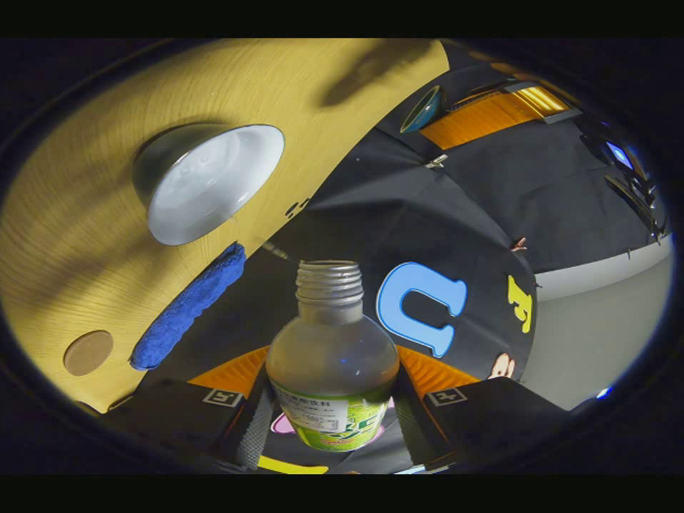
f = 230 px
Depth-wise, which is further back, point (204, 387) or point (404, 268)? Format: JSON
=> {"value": "point (404, 268)"}
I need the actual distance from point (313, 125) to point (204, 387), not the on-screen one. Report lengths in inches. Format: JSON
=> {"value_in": 13.0}
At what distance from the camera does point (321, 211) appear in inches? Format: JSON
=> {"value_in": 25.3}
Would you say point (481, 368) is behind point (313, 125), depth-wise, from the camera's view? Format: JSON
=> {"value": true}
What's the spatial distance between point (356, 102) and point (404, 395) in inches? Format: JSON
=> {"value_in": 17.7}
